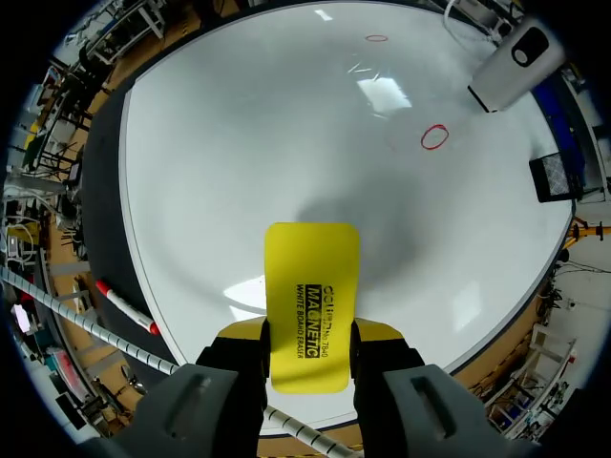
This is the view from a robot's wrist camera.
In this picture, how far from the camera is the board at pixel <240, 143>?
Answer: 16.4 cm.
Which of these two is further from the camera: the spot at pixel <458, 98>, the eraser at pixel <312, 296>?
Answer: The spot at pixel <458, 98>.
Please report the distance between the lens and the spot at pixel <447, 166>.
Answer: 16.1 cm.
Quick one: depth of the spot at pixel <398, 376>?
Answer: 5.1 cm.
